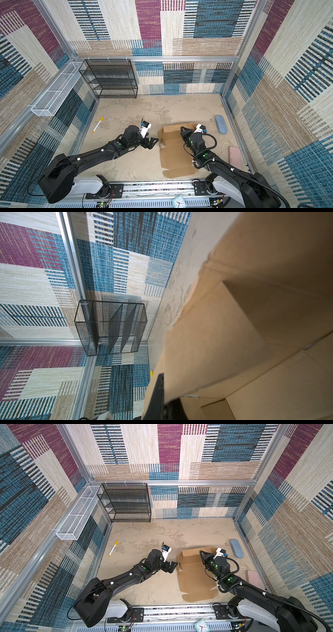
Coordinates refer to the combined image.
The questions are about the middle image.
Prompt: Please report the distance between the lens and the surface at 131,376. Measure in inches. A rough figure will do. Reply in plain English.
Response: In this image, the depth of the surface at 131,376 is roughly 31 inches.

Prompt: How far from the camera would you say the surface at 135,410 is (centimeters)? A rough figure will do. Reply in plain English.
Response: The surface at 135,410 lies at roughly 68 centimeters from the camera.

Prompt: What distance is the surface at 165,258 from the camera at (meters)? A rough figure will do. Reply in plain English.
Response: The camera sees the surface at 165,258 at a depth of 0.52 meters.

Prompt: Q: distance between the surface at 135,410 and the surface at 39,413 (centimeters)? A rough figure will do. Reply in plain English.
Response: distance from the surface at 135,410 to the surface at 39,413 is roughly 46 centimeters

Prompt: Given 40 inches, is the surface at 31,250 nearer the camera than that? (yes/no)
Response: Yes

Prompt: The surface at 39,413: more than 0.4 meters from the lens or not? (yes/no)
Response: Yes

